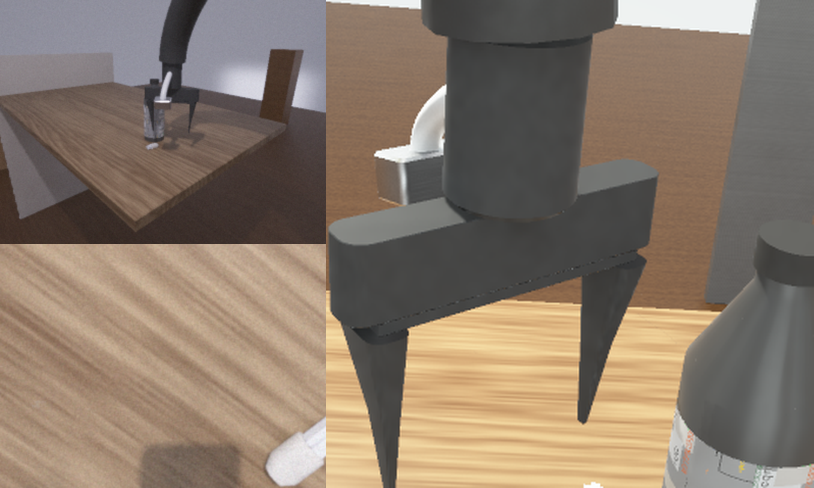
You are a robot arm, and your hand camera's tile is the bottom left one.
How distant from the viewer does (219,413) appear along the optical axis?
0.173 meters

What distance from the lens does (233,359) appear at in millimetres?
164

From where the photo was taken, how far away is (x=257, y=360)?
0.162 m

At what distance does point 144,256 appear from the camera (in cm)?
15.5

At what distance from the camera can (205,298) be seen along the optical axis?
0.514 ft
